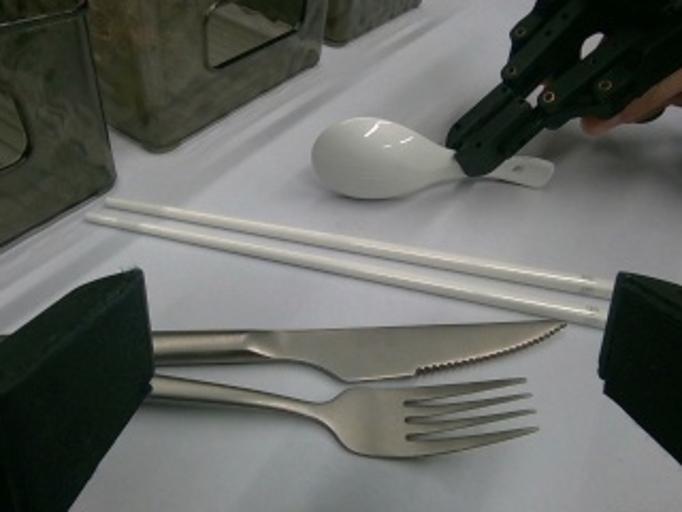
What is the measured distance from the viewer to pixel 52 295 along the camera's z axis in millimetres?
167

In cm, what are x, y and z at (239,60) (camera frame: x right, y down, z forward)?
(-5.3, -10.3, 24.3)

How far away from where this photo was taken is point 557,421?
0.546 ft

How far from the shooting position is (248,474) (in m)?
0.137

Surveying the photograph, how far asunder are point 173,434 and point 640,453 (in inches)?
6.29

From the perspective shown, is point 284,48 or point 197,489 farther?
point 284,48

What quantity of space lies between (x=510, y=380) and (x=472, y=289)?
44mm

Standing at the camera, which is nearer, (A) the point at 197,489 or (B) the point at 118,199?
(A) the point at 197,489

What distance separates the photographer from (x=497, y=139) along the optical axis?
22.0 centimetres

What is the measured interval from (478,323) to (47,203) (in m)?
0.179

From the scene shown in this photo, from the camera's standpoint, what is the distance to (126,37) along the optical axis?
7.35 inches

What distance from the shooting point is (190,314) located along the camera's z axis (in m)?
0.172

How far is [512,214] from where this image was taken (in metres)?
0.244

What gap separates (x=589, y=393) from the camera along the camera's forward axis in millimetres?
177

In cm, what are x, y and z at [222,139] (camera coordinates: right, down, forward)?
(-6.3, -6.2, 24.7)

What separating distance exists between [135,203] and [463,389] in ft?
0.518

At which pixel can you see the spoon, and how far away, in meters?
[380,158], 0.215 meters

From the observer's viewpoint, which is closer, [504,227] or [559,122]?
[559,122]
